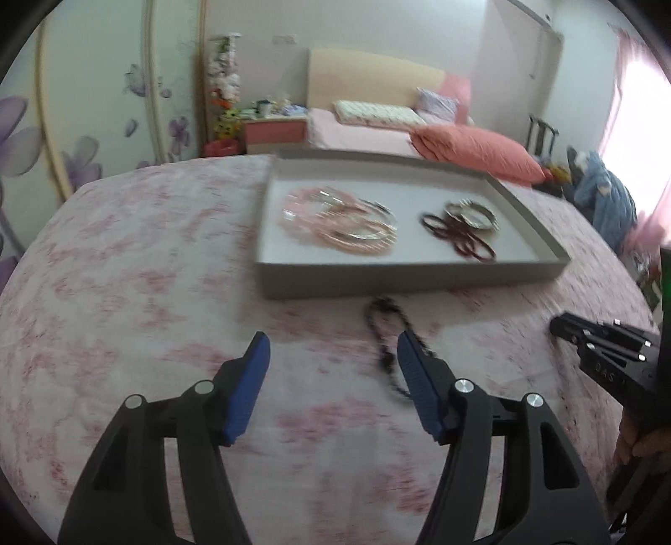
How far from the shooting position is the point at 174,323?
0.153 m

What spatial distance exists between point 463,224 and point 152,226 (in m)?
0.332

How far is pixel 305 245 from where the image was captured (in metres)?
0.218

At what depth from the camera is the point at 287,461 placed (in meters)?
0.105

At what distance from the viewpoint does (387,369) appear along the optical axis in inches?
5.85

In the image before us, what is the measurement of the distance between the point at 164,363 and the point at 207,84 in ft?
7.101

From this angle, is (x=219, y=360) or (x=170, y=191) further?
(x=170, y=191)

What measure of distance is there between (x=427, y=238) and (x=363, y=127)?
1.618 m

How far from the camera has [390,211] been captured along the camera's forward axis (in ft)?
0.881

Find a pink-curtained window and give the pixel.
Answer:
(637, 105)

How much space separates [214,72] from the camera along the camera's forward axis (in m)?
1.307

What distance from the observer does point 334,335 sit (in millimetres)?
163

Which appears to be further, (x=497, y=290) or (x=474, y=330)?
(x=497, y=290)

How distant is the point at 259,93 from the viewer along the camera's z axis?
5.445 ft

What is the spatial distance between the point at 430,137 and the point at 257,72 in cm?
146.0

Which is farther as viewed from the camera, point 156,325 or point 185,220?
point 185,220

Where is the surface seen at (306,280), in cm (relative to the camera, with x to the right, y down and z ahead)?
(-1.8, 0.4, 16.5)

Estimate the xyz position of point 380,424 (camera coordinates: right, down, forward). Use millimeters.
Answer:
(26, 84, 124)
